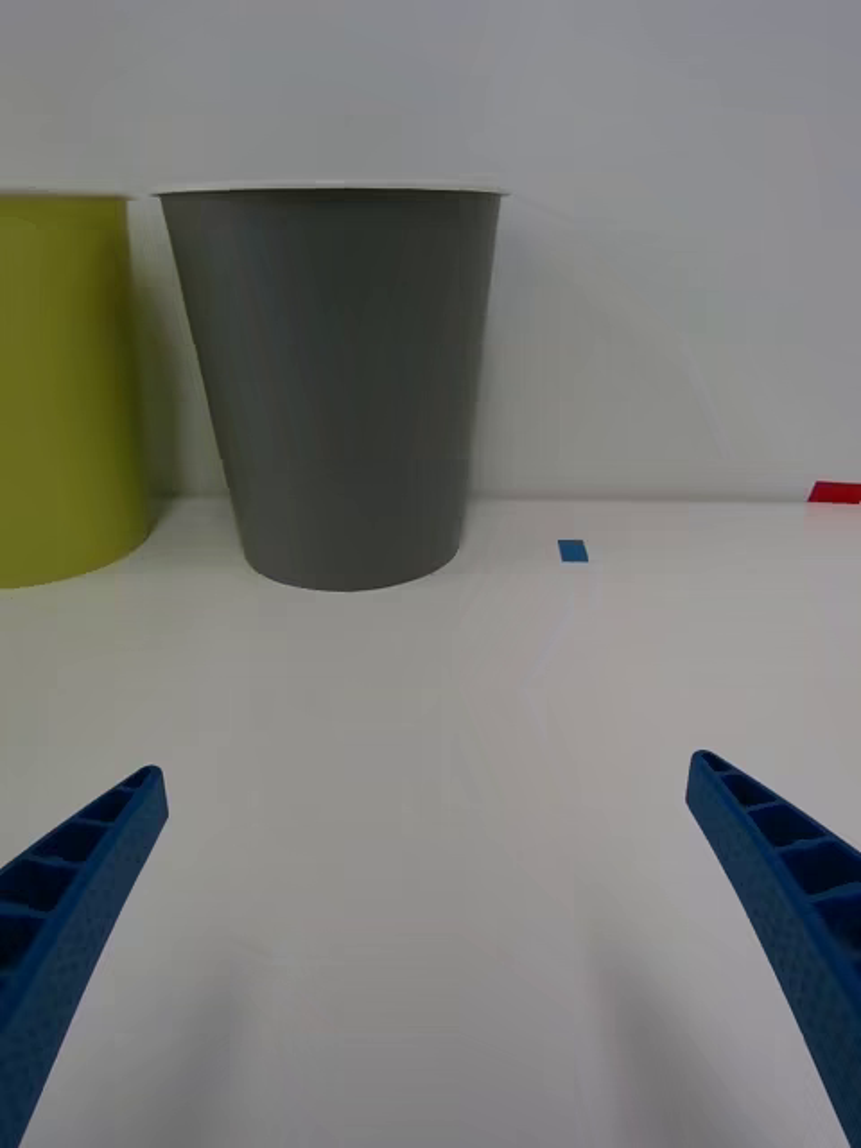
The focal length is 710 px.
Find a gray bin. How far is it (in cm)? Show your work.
Location: (339, 368)
Edge pixels: (330, 189), (330, 589)
Size in the image = 589 - 189 = 400 px
Actual size: about 22.4 cm
Distance from the camera = focal length * actual size / size in the image = 710 * 22.4 / 400 = 39.8 cm
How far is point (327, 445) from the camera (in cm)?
39.8
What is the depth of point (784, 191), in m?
0.489
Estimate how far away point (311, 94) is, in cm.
46.6
